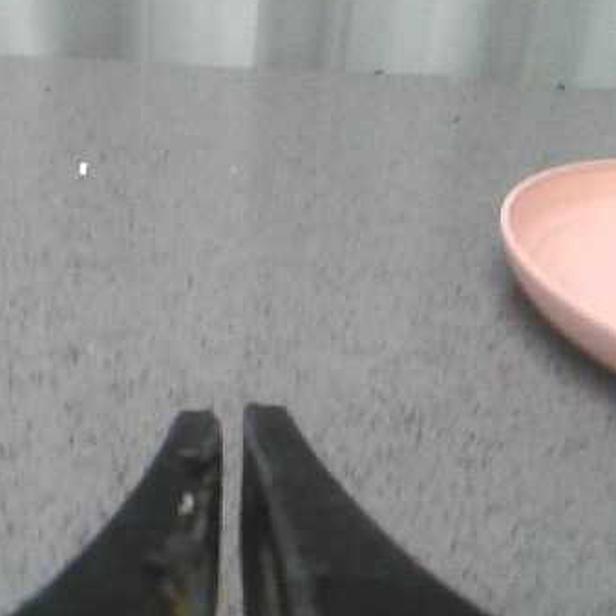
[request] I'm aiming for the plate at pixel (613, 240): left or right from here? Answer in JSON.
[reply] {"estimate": "right"}
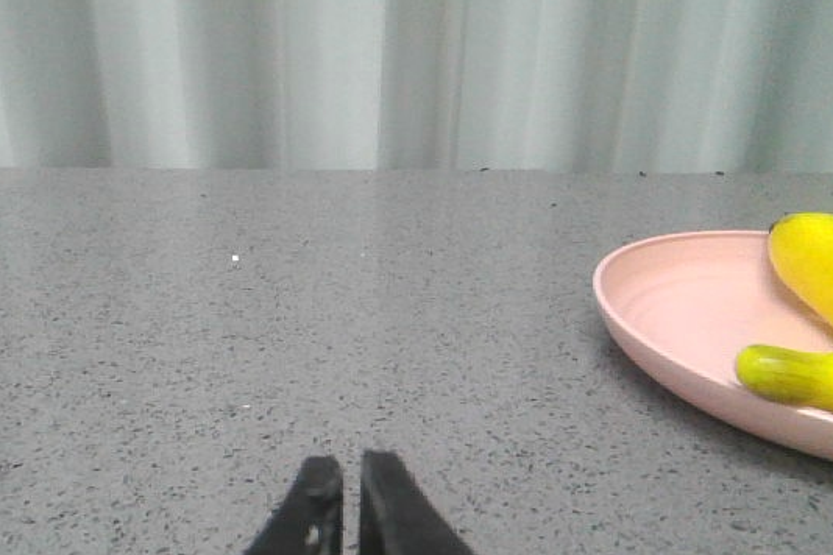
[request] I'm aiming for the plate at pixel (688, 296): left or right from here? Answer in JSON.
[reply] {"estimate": "right"}
